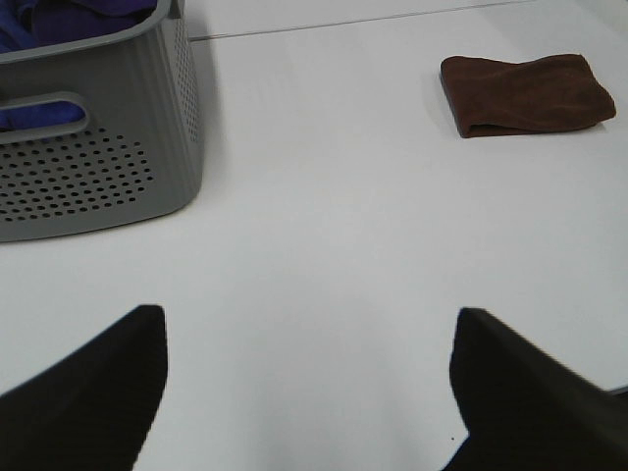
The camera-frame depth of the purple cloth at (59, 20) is 19.0 inches.
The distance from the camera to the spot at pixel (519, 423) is 3.5 inches.
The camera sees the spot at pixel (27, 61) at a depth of 12.3 inches.
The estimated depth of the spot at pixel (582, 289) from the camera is 16.4 inches.
